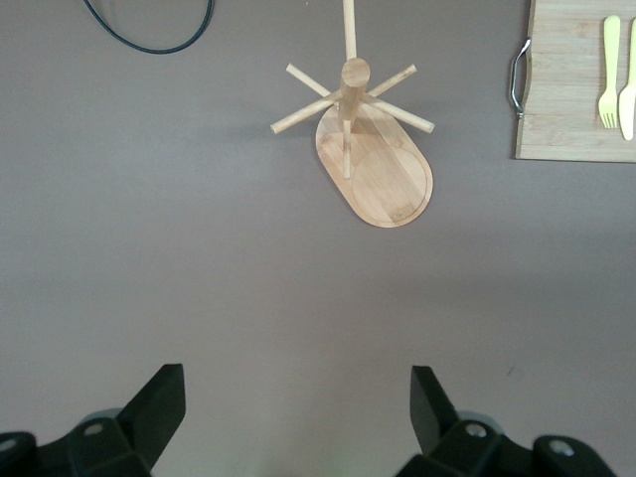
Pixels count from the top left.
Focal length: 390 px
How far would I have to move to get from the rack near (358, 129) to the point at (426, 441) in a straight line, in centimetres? 53.4 centimetres.
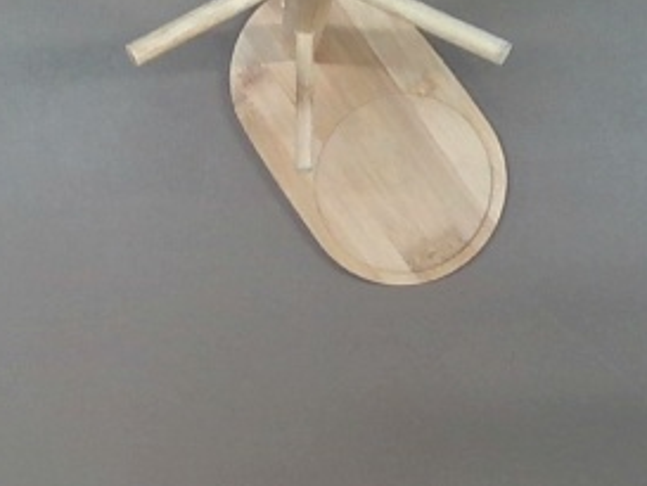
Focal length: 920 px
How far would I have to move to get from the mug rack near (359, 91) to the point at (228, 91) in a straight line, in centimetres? 8.8 centimetres.
